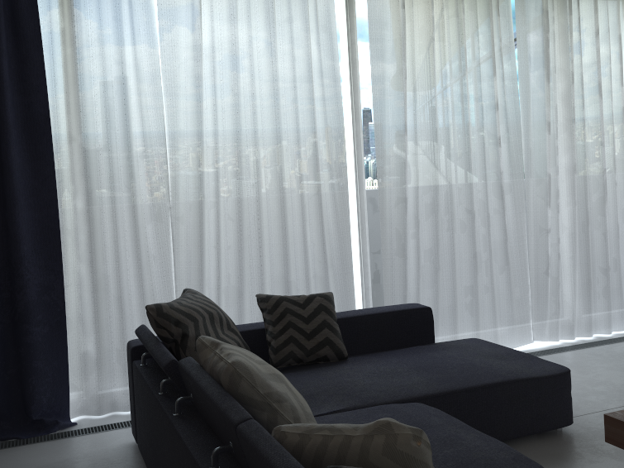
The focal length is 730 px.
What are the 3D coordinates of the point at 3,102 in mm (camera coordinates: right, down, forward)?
(-1574, -674, 3731)

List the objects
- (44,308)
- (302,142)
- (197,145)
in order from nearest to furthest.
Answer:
(44,308), (197,145), (302,142)

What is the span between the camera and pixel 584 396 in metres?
3.91

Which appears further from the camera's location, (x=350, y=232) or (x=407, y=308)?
(x=350, y=232)

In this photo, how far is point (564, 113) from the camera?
200 inches

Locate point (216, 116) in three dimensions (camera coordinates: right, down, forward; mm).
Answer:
(-552, -684, 4221)

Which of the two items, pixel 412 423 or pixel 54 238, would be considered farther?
pixel 54 238

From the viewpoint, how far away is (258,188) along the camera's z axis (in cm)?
433

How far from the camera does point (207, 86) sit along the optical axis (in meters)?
4.23

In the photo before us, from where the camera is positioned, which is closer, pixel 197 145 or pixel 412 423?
pixel 412 423

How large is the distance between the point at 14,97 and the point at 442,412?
2.65 metres

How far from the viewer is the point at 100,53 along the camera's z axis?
3.98 meters

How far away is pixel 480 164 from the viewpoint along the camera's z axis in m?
4.83

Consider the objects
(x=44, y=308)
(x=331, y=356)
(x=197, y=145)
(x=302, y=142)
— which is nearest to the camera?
(x=331, y=356)

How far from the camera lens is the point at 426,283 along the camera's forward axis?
4.74 meters

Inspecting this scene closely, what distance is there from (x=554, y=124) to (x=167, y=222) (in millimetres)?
2743

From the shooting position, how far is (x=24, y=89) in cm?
381

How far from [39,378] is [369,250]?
6.81 feet

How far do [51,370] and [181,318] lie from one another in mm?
1195

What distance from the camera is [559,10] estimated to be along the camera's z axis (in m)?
5.04

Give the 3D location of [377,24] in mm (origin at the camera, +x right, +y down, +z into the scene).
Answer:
(410, -1314, 4514)

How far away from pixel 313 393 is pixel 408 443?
1.46m

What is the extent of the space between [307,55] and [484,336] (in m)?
2.19
